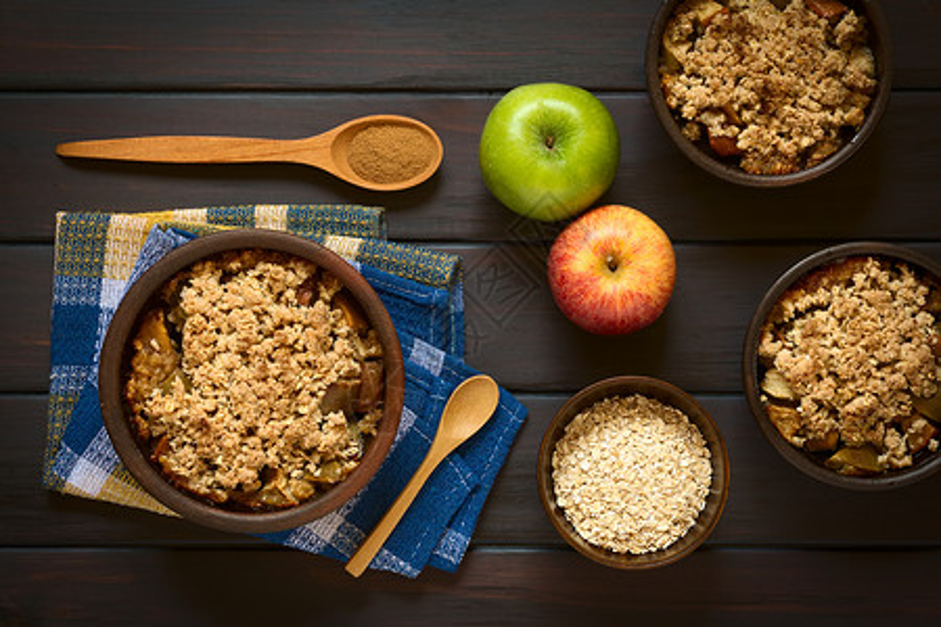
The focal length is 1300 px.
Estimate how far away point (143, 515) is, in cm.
78.7
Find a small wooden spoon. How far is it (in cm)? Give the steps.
Location: (266, 149)
Edge pixels: (57, 149), (442, 153)
Span in pixels = √((442 − 57)² + (153 − 149)²) = 385 px
True span ≈ 23.2 cm
Depth = focal length × true span / span in pixels = 1300 × 23.2 / 385 = 78.3 cm
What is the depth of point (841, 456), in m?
0.747
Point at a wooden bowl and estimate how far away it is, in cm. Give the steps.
Location: (120, 362)
Edge pixels: (101, 360), (400, 406)
Span in pixels = √((400 − 101)² + (406 − 360)²) = 303 px
True span ≈ 16.1 cm
Depth = focal length × true span / span in pixels = 1300 × 16.1 / 303 = 69.1 cm
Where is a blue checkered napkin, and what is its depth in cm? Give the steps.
Location: (415, 437)
Edge pixels: (72, 421), (507, 450)
Span in pixels = √((507 − 72)² + (450 − 421)²) = 436 px
True span ≈ 26.0 cm
Depth = focal length × true span / span in pixels = 1300 × 26.0 / 436 = 77.5 cm
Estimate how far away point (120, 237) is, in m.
0.772
